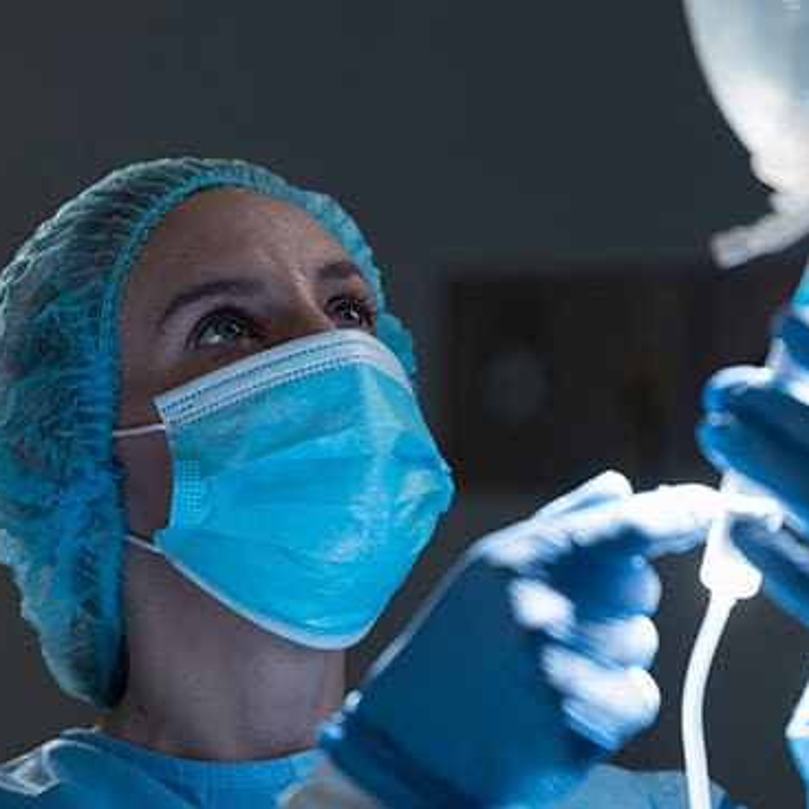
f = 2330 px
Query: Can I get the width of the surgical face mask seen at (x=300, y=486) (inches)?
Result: 5.8 inches
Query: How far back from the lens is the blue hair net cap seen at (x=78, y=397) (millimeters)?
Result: 1026 millimeters
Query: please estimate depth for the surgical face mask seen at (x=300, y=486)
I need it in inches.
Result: 39.5 inches
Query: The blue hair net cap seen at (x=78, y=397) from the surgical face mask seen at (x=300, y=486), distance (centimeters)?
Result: 10.9 centimeters
